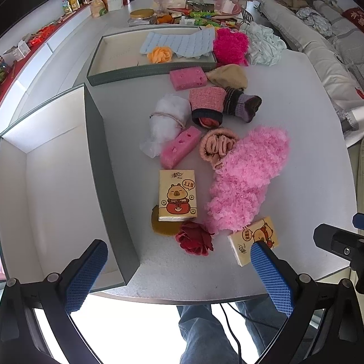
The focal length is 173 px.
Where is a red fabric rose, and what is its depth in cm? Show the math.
Position in the image: (195, 238)
Opposite edges: (180, 225), (208, 253)
Apparent span = sqrt((208 - 180)^2 + (253 - 225)^2) = 40 px
True span: about 5.8 cm
Distance from the camera = focal length * true span / apparent span = 173 * 5.8 / 40 = 25.1 cm
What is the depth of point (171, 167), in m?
0.275
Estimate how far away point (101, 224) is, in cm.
26.5
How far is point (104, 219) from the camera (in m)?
0.173
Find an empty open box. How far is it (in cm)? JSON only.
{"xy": [45, 196], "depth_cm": 26.7}
